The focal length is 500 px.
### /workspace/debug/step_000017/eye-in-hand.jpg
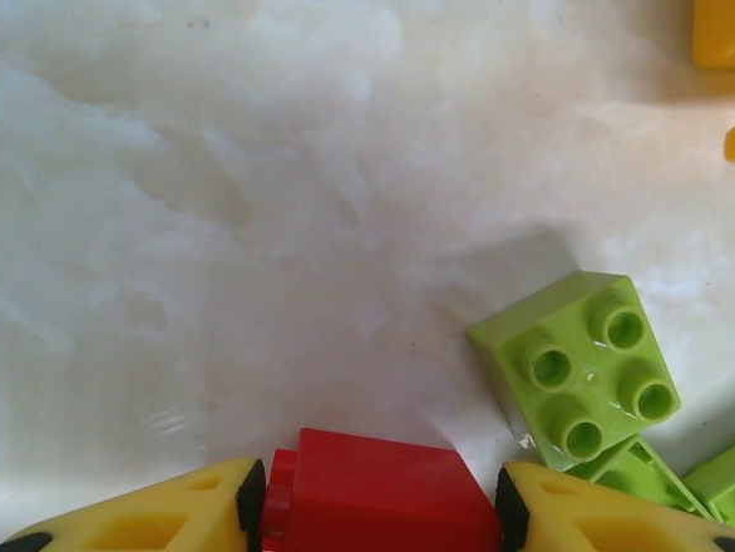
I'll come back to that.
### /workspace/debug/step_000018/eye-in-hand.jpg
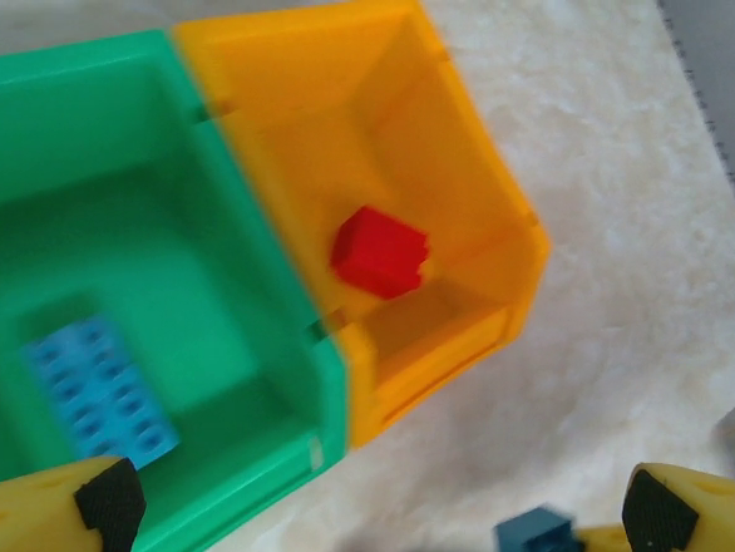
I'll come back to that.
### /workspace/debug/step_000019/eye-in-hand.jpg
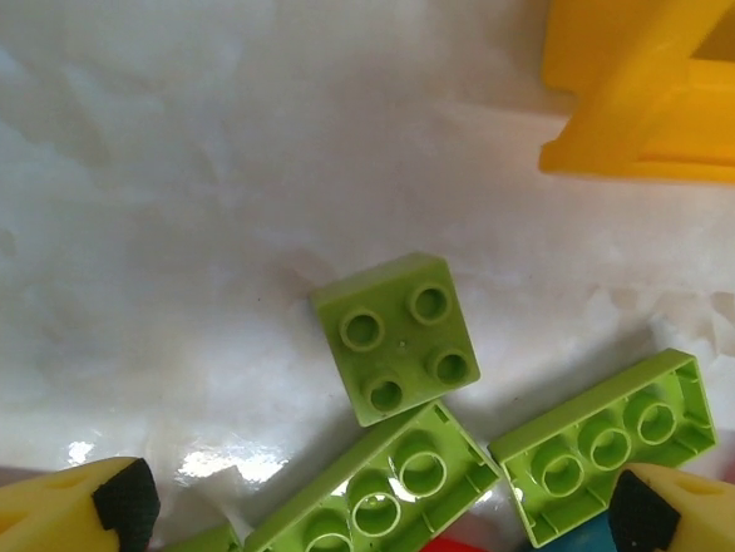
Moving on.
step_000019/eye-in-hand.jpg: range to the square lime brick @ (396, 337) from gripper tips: 0.033 m
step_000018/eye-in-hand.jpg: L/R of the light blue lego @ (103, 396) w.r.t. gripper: left
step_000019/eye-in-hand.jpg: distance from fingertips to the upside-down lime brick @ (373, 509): 0.044 m
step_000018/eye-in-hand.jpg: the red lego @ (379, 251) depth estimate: 0.247 m
